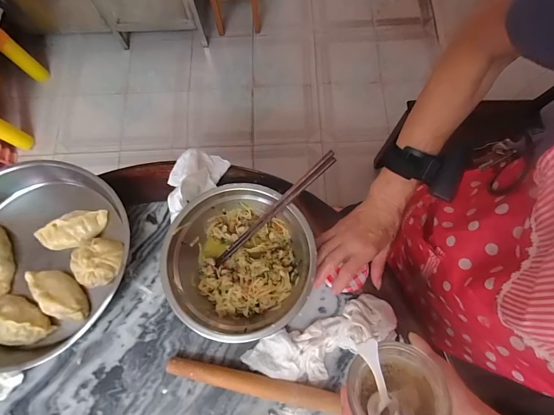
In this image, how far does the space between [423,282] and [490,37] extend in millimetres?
364

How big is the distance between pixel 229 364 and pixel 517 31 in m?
0.52

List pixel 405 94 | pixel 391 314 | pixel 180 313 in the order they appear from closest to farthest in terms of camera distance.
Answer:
1. pixel 180 313
2. pixel 391 314
3. pixel 405 94

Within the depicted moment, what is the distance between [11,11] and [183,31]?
0.72m

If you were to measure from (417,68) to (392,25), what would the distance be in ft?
0.99

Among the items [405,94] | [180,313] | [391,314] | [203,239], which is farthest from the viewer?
[405,94]

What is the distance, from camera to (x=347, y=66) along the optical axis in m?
1.58

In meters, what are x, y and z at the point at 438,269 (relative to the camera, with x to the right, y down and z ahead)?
(0.243, 0.094, 0.465)

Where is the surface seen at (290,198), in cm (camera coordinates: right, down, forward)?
(1.8, -1.2, 43.4)

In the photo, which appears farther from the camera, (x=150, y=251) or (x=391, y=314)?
(x=150, y=251)

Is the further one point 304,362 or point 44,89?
point 44,89

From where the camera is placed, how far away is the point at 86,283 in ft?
1.54

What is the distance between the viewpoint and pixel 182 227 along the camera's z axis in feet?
1.46

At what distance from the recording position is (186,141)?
156.7 cm

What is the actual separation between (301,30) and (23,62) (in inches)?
52.75

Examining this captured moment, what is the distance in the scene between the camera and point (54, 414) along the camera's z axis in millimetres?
443

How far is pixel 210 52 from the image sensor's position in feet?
5.17

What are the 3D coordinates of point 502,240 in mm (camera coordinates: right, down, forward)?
(253, 37, 347)

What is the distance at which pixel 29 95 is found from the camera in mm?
1519

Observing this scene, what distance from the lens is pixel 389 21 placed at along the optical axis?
1625 millimetres

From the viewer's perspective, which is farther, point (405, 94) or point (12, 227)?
point (405, 94)

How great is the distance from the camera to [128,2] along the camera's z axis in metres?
1.39

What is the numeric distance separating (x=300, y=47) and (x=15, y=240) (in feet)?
5.02
